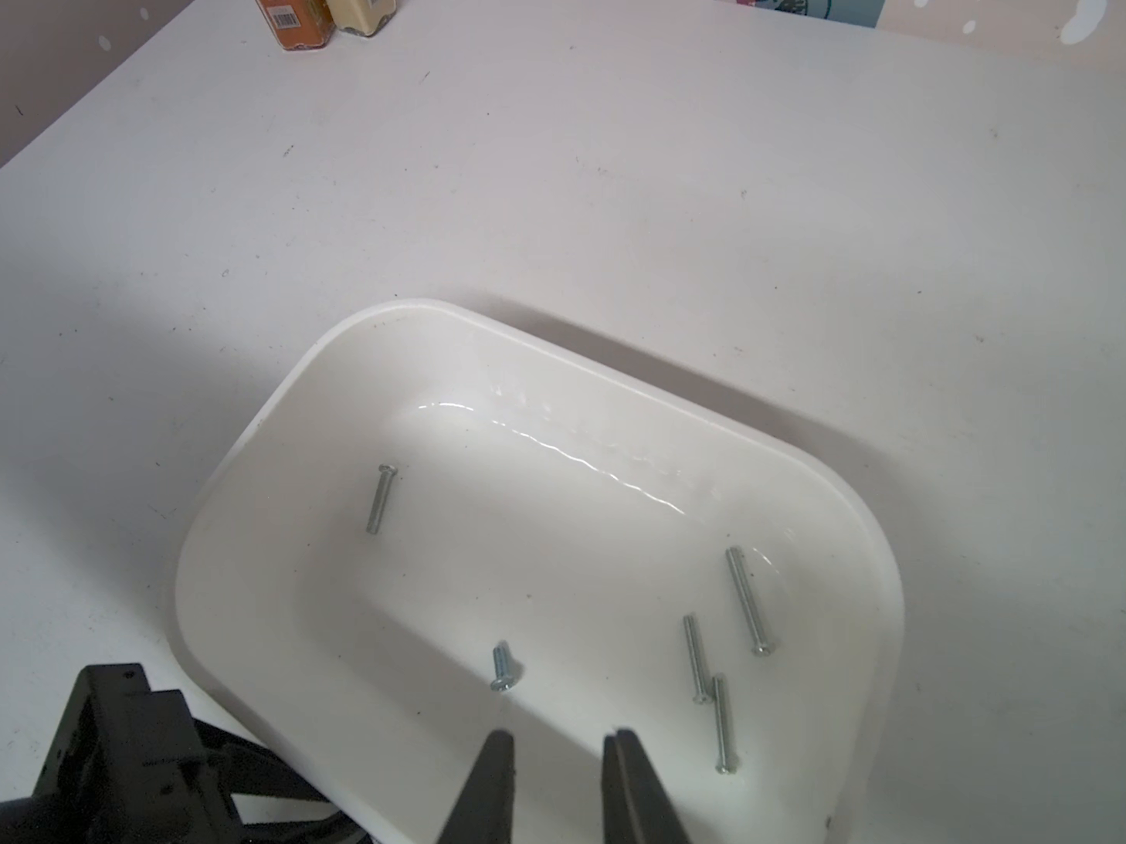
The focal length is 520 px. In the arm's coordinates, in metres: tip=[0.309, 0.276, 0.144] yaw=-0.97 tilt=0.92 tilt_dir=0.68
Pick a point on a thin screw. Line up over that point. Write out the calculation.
Thin screw: pixel (693, 642)
Spot straight below the gripper: (586, 741)
Gap right in the image ≈ 0.047 m
Gap up in the image ≈ 0.037 m
Image right, in the arm's axes = (cos(yaw), sin(yaw)) = (cos(-0.97), sin(-0.97)) = (0.565, -0.825)
Image up, in the arm's axes = (-sin(yaw), cos(yaw)) = (0.825, 0.565)
Move = gap right · image right + gap up · image up = 0.047 · (0.565, -0.825) + 0.037 · (0.825, 0.565) = (0.057, -0.018) m
New position = tip + move = (0.309, 0.276) + (0.057, -0.018) = (0.366, 0.258) m
Distance to move = √(0.057² + (-0.018)²) = 0.060 m
Lined up to begin with (within 0.02 m)? 0.060 ≥ 0.02, so no
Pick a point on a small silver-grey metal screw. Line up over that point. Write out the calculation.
Small silver-grey metal screw: pixel (734, 551)
Spot straight below the gripper: (586, 741)
Gap right in the image ≈ 0.070 m
Gap up in the image ≈ 0.073 m
Image right, in the arm's axes = (cos(yaw), sin(yaw)) = (cos(-0.97), sin(-0.97)) = (0.565, -0.825)
Image up, in the arm's axes = (-sin(yaw), cos(yaw)) = (0.825, 0.565)
Move = gap right · image right + gap up · image up = 0.070 · (0.565, -0.825) + 0.073 · (0.825, 0.565) = (0.100, -0.017) m
New position = tip + move = (0.309, 0.276) + (0.100, -0.017) = (0.409, 0.259) m
Distance to move = √(0.100² + (-0.017)²) = 0.101 m
Lined up to begin with (within 0.02 m)? 0.101 ≥ 0.02, so no
